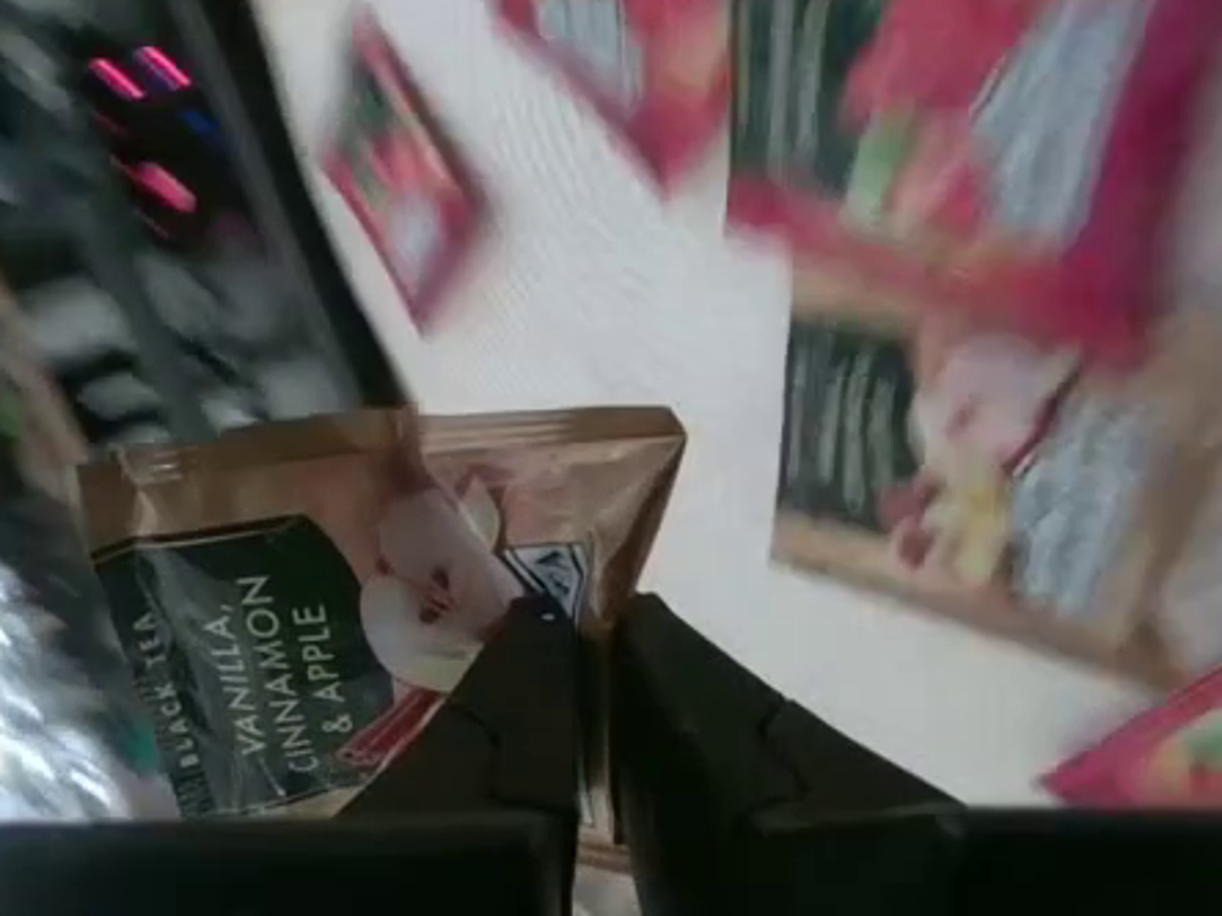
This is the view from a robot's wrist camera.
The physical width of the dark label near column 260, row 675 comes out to 28 mm.
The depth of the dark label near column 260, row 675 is 104 mm.
